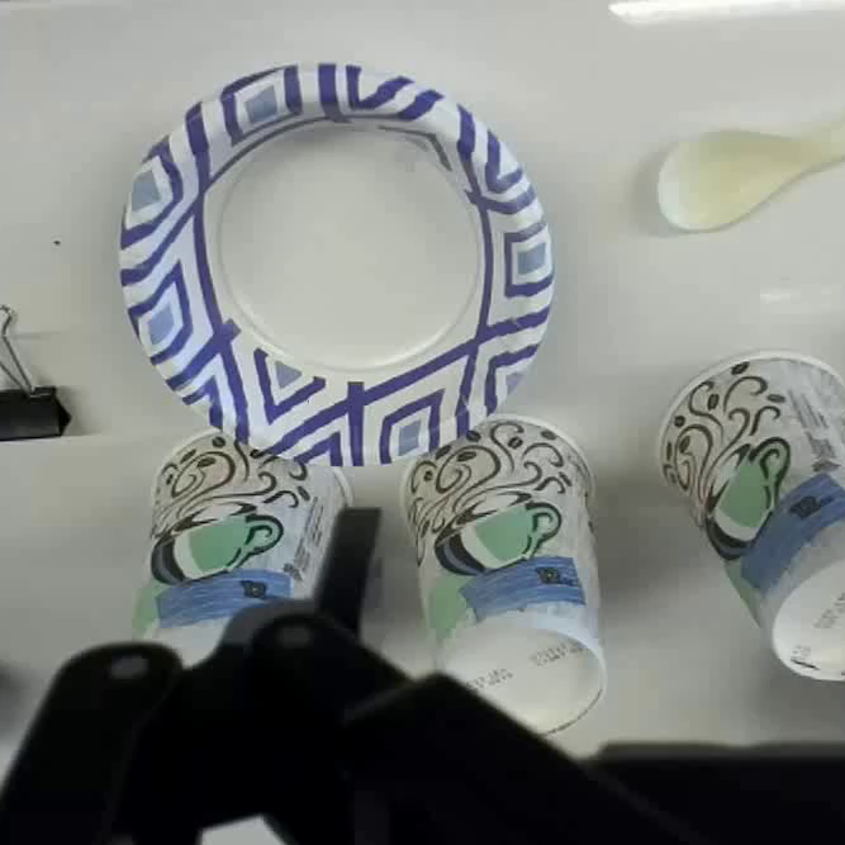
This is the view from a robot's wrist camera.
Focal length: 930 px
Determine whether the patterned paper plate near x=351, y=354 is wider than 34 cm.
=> No
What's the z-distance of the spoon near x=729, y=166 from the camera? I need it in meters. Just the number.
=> 0.337
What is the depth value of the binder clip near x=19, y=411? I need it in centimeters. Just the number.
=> 37.3
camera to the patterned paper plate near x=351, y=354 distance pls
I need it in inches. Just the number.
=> 14.8
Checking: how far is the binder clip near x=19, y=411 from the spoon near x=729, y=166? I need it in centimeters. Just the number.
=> 29.0
